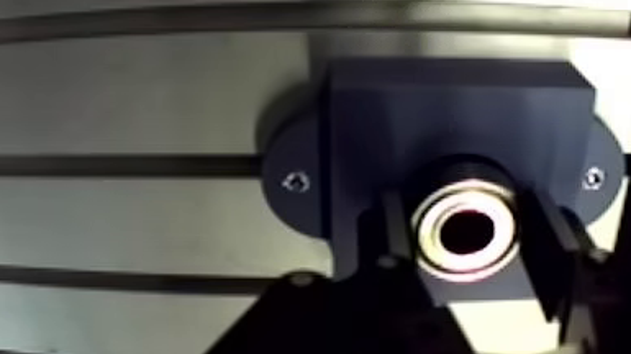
Along the viewing direction, how far away is the bearing at [471, 228]?
Answer: ~173 millimetres.
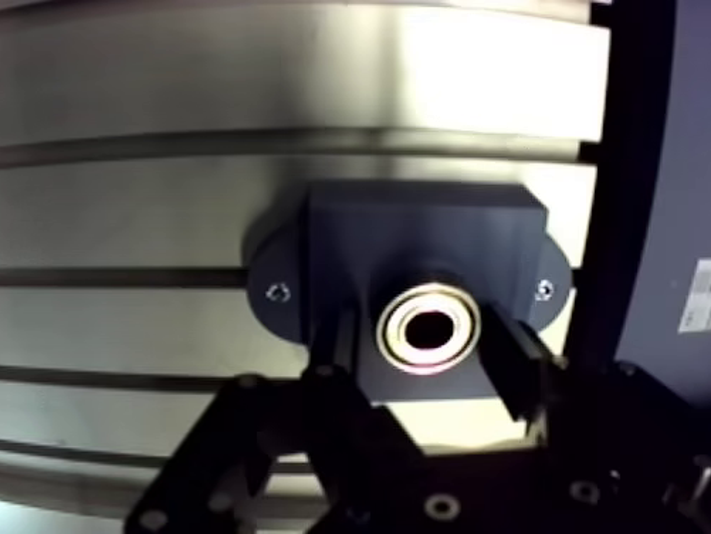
Along the viewing direction, how far away is point [20, 156]?
Answer: ~171 millimetres.
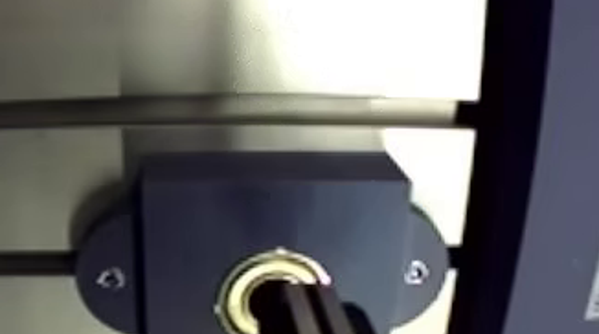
Along the viewing direction, how far away is the dark-blue housing at [199, 211]?
Answer: ~188 millimetres.
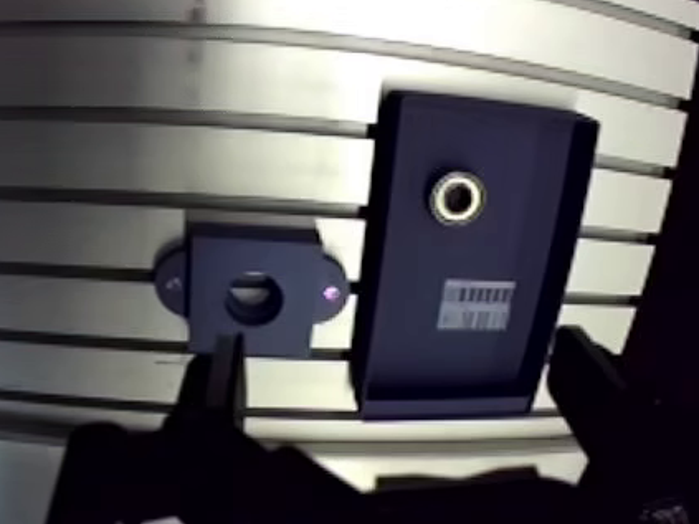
Along the viewing direction, how far away is the white label at [476, 306]?
Answer: ~415 millimetres.
